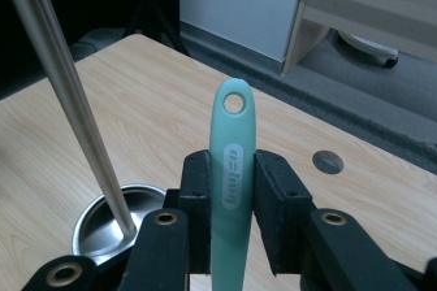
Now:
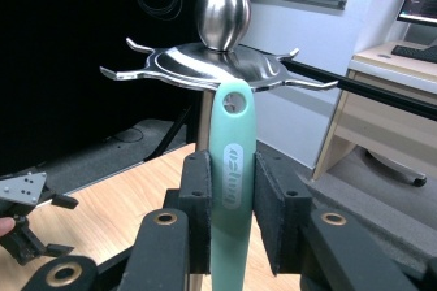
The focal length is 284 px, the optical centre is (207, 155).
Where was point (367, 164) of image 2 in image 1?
[339, 50]
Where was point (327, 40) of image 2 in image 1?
out of view
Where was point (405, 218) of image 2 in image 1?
[374, 101]
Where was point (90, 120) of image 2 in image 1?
[26, 35]
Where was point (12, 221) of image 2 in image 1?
out of view
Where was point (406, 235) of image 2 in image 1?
[374, 117]
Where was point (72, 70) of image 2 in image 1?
out of view
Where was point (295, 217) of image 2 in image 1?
on the gripper
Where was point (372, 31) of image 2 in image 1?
out of view
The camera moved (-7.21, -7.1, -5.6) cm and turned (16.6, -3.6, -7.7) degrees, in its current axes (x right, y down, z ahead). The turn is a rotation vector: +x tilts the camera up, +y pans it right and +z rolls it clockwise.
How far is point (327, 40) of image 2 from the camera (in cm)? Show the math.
In image 1: out of view, so can't triangulate
Depth ~ 132.9 cm
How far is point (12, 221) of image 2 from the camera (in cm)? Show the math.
In image 1: out of view, so can't triangulate
Depth ~ 38.6 cm
